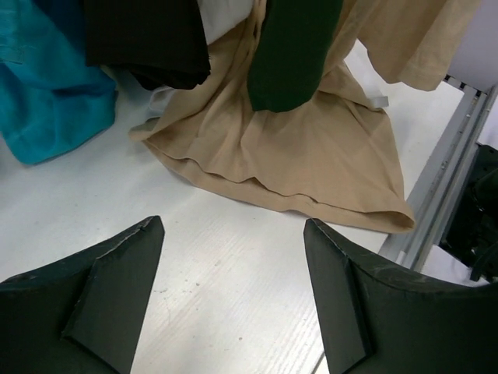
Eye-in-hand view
**Question:** Distance, please: fingertips to the dark green sleeve. (in inches) Roughly is fine.
**Answer:** 9in

**Question:** Do I correct left or right to get aligned with the black garment @ column 152, row 38?
**Answer:** left

**Question:** How far forward is the black garment @ column 152, row 38, measured from the fingertips along where the gripper points? (in inches) Roughly is fine.
**Answer:** 6in

